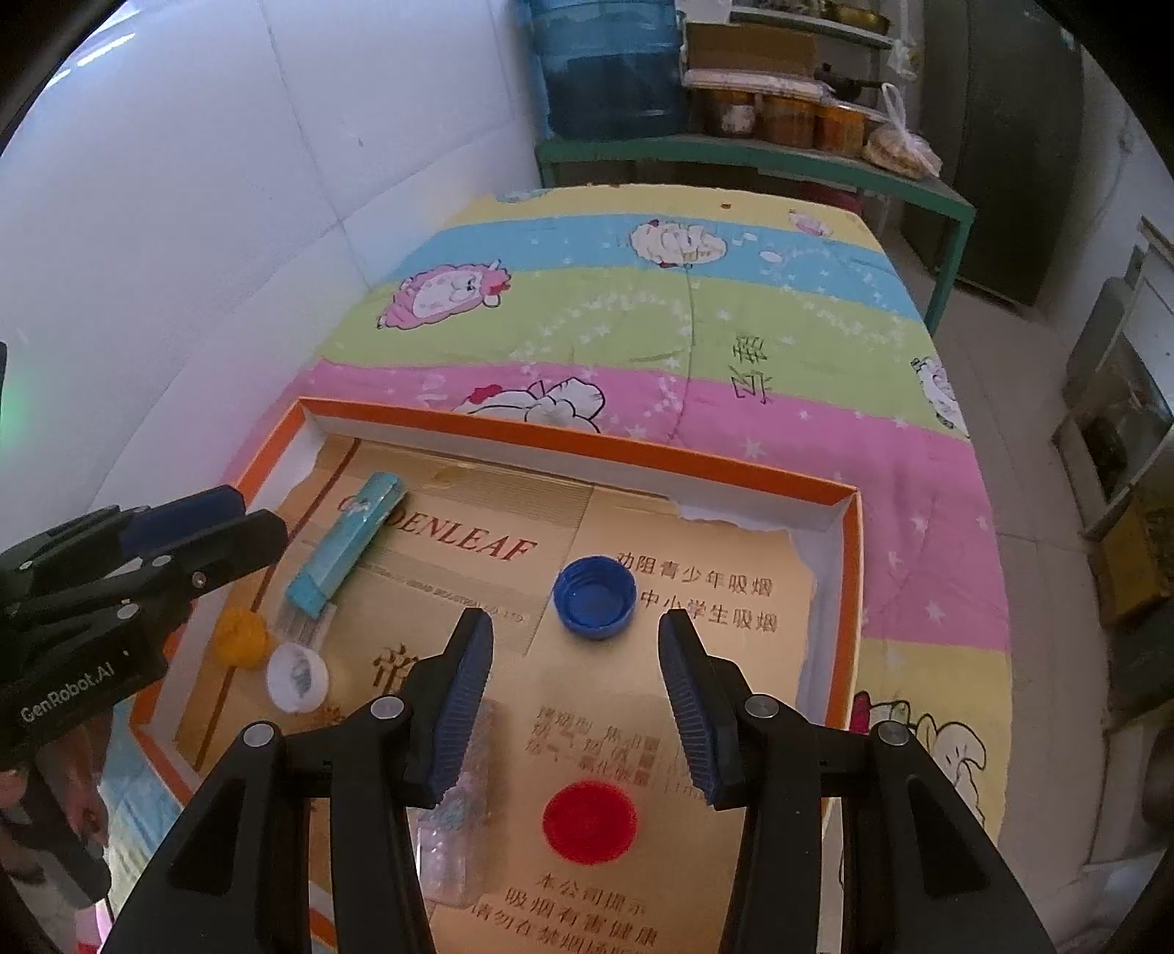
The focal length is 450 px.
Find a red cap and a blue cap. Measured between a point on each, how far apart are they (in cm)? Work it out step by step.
Red cap: pixel (590, 820), depth ~ 12.1 cm
Blue cap: pixel (594, 596), depth ~ 17.0 cm
Difference across the image ~ 6.8 cm
Depth difference = 17.0 - 12.1 = 4.9 cm
Distance = sqrt(difference across the image**2 + depth difference**2) = sqrt(6.8**2 + 4.9**2) = 8.4 cm
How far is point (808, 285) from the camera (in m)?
0.29
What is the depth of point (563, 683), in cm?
15.7
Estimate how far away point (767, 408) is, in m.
0.23
